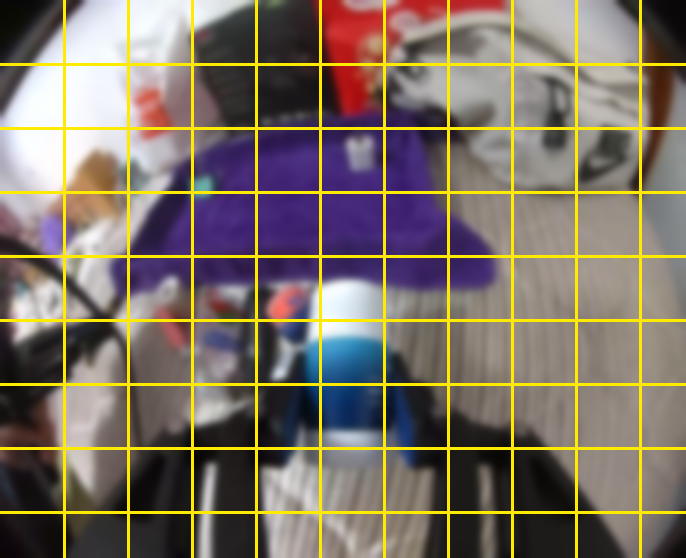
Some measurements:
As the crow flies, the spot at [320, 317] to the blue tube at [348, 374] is 1.0 inches.
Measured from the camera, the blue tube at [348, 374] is 3.5 inches away.
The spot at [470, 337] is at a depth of 6.2 inches.
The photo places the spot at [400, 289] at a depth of 7.2 inches.
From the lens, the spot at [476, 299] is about 6.6 inches away.
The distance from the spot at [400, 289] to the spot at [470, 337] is 2.3 inches.
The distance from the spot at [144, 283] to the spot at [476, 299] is 12.7 inches.
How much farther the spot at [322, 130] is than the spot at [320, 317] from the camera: 6.9 inches.
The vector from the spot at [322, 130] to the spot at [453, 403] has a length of 12.4 inches.
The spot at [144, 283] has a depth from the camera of 9.0 inches.
